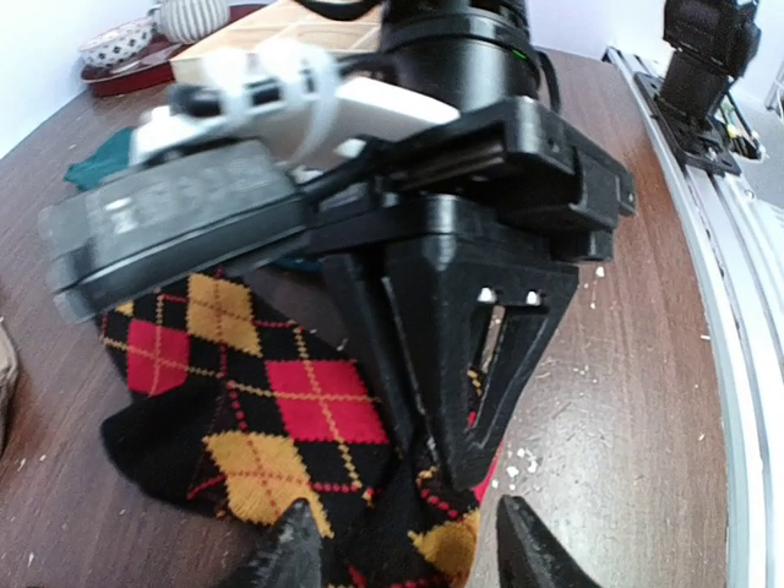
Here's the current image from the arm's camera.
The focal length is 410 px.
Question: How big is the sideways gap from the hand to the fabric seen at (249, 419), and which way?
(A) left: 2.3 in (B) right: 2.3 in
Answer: (A) left: 2.3 in

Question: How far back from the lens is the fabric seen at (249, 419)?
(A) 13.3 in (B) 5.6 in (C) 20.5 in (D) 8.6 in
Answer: (B) 5.6 in

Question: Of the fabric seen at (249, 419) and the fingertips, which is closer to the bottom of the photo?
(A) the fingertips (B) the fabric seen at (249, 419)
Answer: (A) the fingertips

